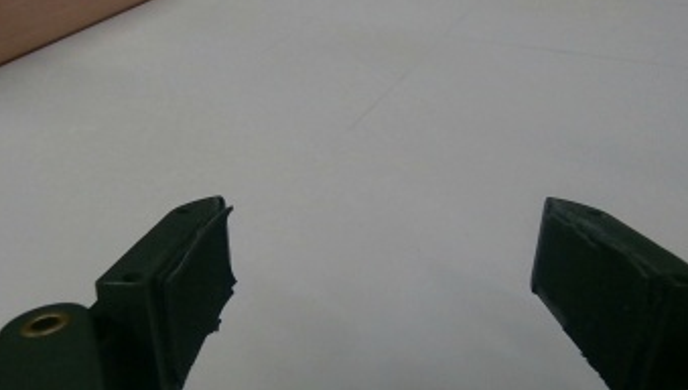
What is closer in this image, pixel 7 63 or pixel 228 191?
pixel 228 191

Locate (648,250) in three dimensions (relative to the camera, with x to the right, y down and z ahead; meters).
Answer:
(0.052, 0.010, 0.074)

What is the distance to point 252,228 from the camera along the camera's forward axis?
19.8 cm

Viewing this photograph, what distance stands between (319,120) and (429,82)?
7.6 centimetres

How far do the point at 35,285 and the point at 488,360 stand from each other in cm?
18.4

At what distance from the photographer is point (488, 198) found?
19.7 cm

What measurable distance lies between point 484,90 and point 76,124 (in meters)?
0.26

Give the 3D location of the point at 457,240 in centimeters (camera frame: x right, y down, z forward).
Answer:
(4.7, 1.9, 18.0)

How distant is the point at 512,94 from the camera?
0.26m

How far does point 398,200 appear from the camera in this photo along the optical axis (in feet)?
0.66

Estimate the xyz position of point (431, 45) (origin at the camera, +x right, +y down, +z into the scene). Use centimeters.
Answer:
(6.3, -10.7, 32.0)

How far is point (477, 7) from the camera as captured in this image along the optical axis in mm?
365

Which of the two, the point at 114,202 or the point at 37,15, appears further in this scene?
the point at 37,15

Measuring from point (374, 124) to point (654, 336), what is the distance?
0.639 feet

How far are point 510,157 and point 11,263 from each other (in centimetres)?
23.7

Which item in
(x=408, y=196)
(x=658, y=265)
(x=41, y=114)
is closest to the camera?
(x=658, y=265)

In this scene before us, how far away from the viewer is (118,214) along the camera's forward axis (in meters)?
0.21

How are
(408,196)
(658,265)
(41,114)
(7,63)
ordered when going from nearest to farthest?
(658,265)
(408,196)
(41,114)
(7,63)

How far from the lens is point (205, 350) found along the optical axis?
6.04 inches

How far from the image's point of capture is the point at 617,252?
0.244 ft

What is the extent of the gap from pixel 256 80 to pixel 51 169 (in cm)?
13.6

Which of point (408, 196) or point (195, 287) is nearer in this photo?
point (195, 287)

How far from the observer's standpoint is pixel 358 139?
24.1 centimetres
